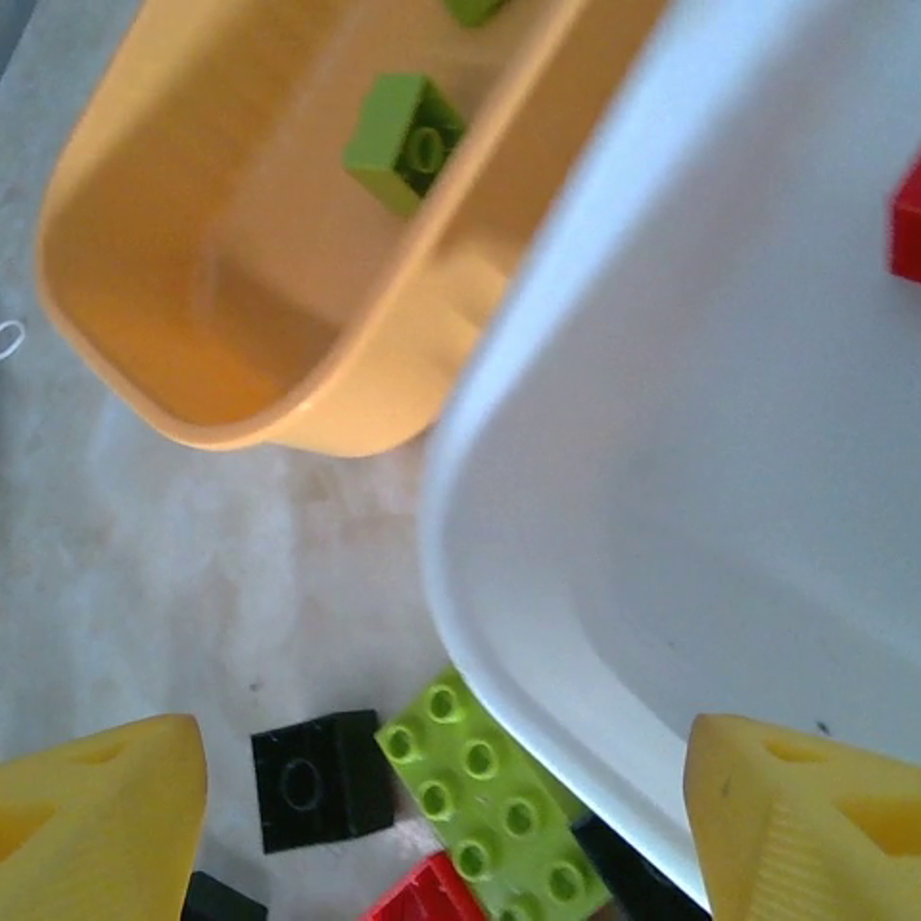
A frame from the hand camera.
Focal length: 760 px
To reach the black square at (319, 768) in this image, which way should the white tray at (741, 471) go vertically?
down
Robot gripper question: is the lime green brick at (409, 129) more than 0.1 m from the fingertips in a straight line?
Yes
As pictured, is the white tray at (741, 471) to the left or the right of the gripper fingers?
right
Is the end effector offset to the left relative to the black square?
No
